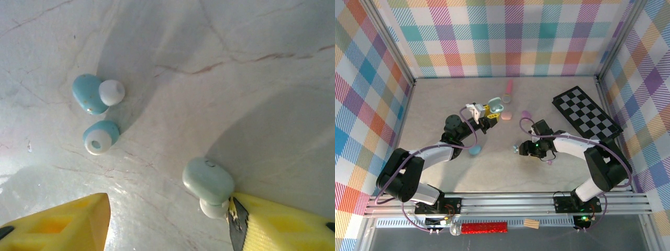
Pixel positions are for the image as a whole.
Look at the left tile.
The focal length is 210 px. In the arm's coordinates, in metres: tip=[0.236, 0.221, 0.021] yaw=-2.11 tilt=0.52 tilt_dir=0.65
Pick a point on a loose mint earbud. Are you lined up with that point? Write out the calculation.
Loose mint earbud: at (207, 181)
Going straight down, the gripper lands at: (180, 189)
Offset right in the picture ≈ 0.016 m
Offset up in the picture ≈ 0.013 m
Picture right, in the arm's axes = (cos(yaw), sin(yaw)) = (cos(-2.11), sin(-2.11)) = (-0.513, -0.858)
Picture up, in the arm's axes = (-sin(yaw), cos(yaw)) = (0.858, -0.513)
Move = offset right × picture right + offset up × picture up = 0.016 × (-0.513, -0.858) + 0.013 × (0.858, -0.513) = (0.003, -0.020) m
Goal = tip + move = (0.236, 0.221) + (0.003, -0.020) = (0.239, 0.201) m
Length of the move = √(0.003² + (-0.020)²) = 0.02022 m
Lined up (within 0.02 m)? 0.02022 ≥ 0.02, so no
